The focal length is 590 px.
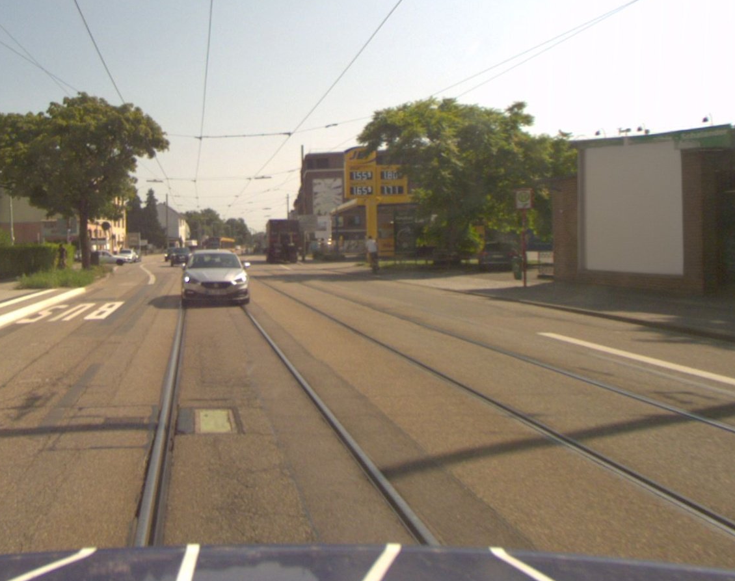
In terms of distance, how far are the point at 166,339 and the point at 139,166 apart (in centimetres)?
2515

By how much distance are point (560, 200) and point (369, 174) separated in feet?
68.7

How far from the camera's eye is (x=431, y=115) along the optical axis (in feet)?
100

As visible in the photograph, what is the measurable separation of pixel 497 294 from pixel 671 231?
14.5ft

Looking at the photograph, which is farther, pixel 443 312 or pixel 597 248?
pixel 597 248

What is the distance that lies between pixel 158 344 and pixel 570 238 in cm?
1520

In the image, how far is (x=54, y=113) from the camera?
82.4 feet

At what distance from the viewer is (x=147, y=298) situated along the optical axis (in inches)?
687

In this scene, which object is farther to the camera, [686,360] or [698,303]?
[698,303]

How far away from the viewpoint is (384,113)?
1316 inches

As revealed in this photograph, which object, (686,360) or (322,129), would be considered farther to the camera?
(322,129)

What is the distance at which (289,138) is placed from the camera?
66.3 ft

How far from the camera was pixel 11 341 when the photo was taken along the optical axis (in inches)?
392

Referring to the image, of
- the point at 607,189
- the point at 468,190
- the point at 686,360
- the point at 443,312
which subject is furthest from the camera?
the point at 468,190

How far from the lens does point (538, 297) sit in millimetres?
18431

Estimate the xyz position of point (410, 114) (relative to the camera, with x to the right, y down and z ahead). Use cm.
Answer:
(183, -928, 3267)

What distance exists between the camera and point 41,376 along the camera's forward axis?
7.09 metres

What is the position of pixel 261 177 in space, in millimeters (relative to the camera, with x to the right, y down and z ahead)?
(-10485, -10833, 56208)

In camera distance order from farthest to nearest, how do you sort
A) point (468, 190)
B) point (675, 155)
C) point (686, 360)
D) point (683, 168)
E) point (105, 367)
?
point (468, 190) → point (675, 155) → point (683, 168) → point (686, 360) → point (105, 367)

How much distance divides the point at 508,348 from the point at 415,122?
2305 cm

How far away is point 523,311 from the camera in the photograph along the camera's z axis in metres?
15.2

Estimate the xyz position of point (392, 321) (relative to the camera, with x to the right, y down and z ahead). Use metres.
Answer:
(0.33, 0.62, 13.34)

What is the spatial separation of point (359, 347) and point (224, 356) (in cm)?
219
